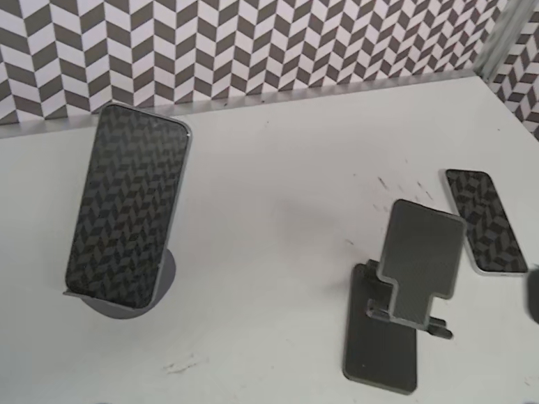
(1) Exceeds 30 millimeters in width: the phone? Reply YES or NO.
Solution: YES
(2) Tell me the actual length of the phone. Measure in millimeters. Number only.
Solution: 152
